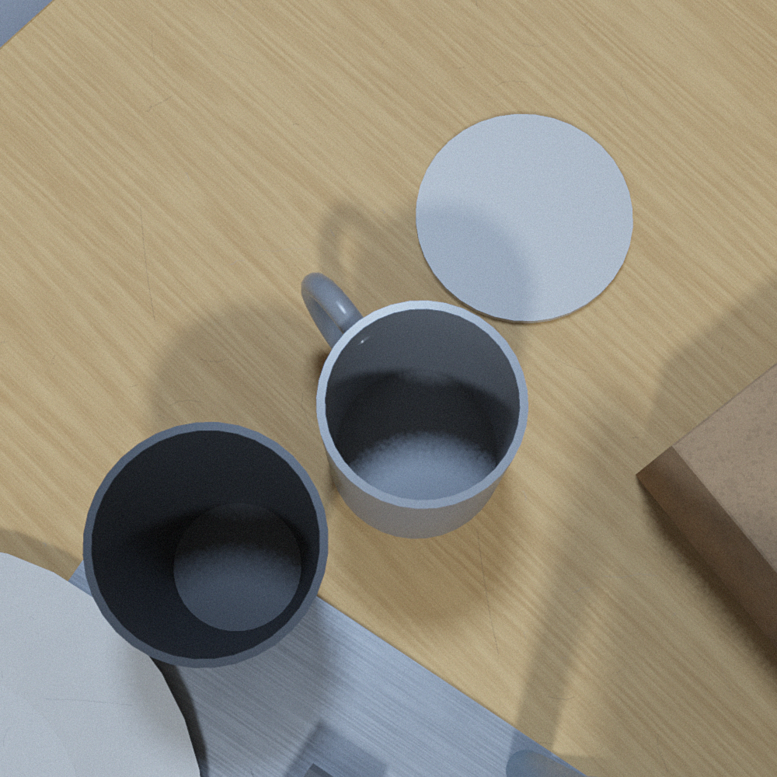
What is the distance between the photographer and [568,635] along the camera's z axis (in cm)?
58.0

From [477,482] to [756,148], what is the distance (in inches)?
7.86

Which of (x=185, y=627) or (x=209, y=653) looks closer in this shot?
(x=209, y=653)

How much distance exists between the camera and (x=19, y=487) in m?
0.59

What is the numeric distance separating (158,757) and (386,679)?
9.7cm

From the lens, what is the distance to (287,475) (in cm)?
50.0

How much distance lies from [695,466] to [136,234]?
26.7 centimetres

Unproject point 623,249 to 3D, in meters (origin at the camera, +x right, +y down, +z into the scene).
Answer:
(0.104, -0.061, 0.611)

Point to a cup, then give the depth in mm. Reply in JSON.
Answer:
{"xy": [205, 545], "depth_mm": 582}

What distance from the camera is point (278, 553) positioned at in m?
0.58

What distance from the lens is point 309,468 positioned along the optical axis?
595 millimetres

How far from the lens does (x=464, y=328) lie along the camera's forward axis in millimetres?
510

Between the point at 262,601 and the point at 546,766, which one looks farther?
the point at 262,601

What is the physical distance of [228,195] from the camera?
2.034ft

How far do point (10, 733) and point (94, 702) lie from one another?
3.8cm

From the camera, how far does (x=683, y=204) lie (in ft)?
2.03

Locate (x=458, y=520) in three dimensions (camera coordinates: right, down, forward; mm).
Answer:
(28, 52, 550)

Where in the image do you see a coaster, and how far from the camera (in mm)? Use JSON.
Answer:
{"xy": [524, 218], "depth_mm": 614}

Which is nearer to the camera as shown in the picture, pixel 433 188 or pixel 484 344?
pixel 484 344
